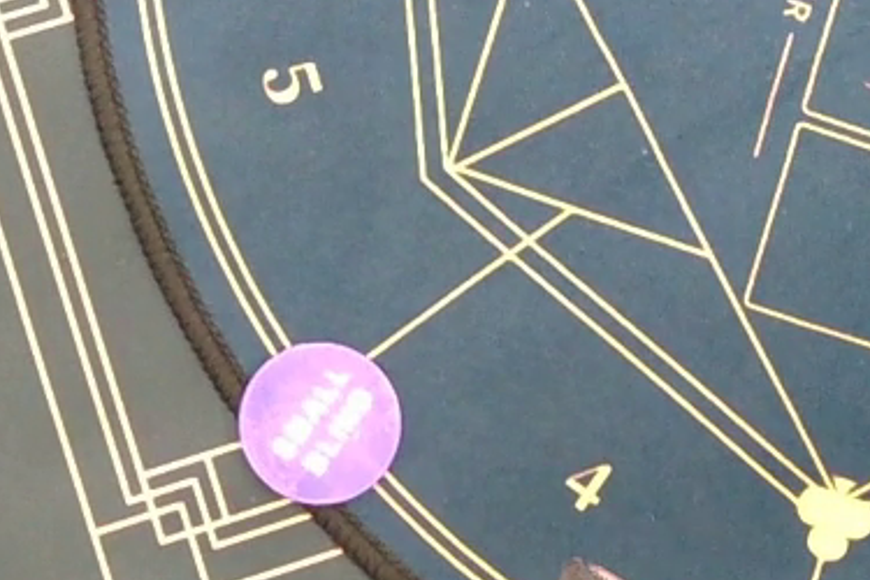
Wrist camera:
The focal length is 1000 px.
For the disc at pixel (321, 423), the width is 4.8cm.
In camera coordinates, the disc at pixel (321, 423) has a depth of 29.2cm.
